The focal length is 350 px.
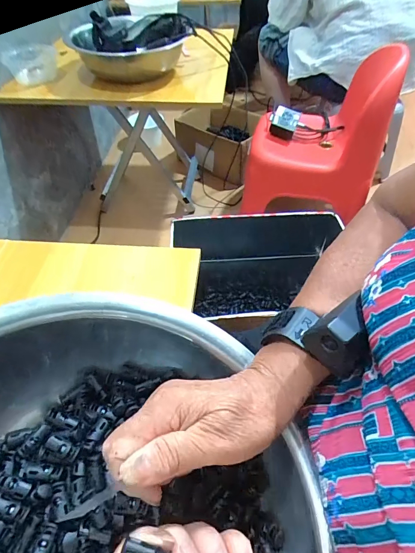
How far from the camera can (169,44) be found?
2.676ft

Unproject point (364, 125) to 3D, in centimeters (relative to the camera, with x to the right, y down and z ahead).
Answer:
(42.5, -41.0, 94.2)

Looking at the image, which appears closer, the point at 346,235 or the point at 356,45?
the point at 346,235

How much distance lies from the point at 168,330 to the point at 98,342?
63mm

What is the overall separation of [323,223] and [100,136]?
1.07 metres

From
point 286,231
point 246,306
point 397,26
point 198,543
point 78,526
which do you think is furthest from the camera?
point 397,26

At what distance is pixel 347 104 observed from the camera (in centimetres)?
114.0

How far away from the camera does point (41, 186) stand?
42.18 inches

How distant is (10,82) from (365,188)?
1036mm

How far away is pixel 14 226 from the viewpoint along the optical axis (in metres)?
0.97

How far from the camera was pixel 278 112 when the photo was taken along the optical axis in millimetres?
1072

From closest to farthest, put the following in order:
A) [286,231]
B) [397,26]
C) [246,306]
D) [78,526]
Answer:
[78,526], [286,231], [246,306], [397,26]

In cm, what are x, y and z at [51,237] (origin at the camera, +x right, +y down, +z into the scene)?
(-51.7, -12.9, 115.3)

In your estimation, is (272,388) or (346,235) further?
(346,235)

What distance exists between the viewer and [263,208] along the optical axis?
1118 millimetres

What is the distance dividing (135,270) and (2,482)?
0.32m

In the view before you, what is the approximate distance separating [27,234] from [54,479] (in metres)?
0.90

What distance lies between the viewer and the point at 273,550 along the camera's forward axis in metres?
0.27

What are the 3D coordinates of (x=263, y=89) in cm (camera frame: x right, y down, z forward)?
(28.0, -94.5, 175.3)

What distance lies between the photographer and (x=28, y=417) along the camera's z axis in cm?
31.8

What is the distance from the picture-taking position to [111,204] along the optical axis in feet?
4.26

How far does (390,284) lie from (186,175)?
1.38 metres

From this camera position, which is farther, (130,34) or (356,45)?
(356,45)
